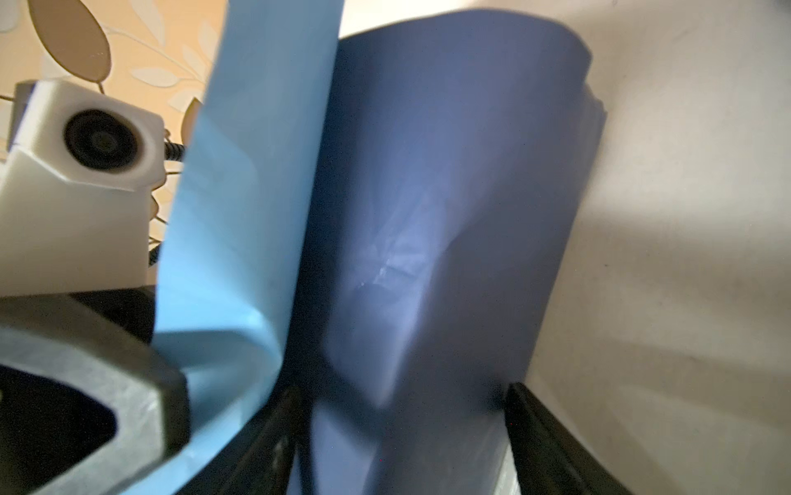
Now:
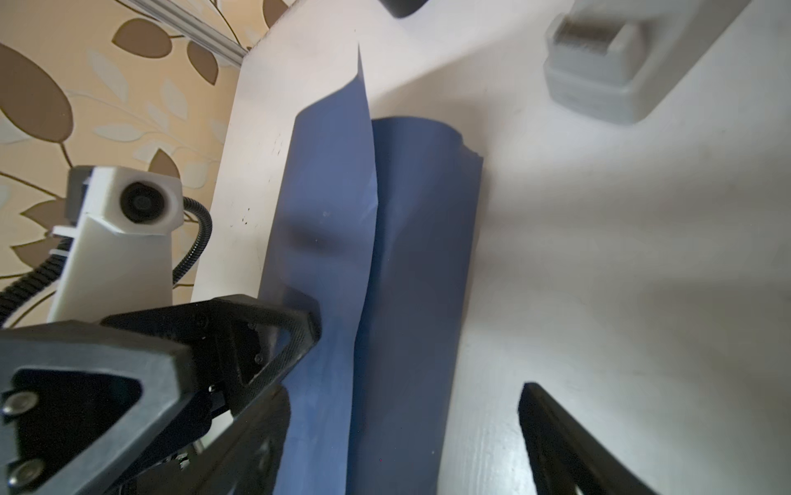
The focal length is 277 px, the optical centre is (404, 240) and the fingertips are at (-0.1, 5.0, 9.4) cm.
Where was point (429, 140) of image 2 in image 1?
[528, 56]
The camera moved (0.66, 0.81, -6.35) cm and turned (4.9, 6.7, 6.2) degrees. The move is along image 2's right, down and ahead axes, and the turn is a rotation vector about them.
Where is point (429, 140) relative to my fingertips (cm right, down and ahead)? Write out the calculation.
In image 1: (528, 56)
Lens distortion: small
Corrected for the turn = (528, 56) rotated by (-4.9, -6.7, -6.2) degrees = (469, 85)
Parallax in y = 85 − 140 = -55 px
Pixels from centre = 85 − 240 = -155 px
Depth = (focal length × move down − pixels from centre × move ahead) / parallax = (277 × 0.81 − (-155) × (-6.35)) / (-55) = (224.37 − 984.25) / (-55) = -759.88 / (-55) = 13.8 cm
Right of the camera ≈ 1.3 cm
Down from the camera ≈ -4.7 cm
Offset = (right, down, depth) − fingertips = (1.3, -4.7, 13.8) − (-0.1, 5.0, 9.4) = (1.4, -9.7, 4.4) cm
Would closing now pinch that exact spot? no
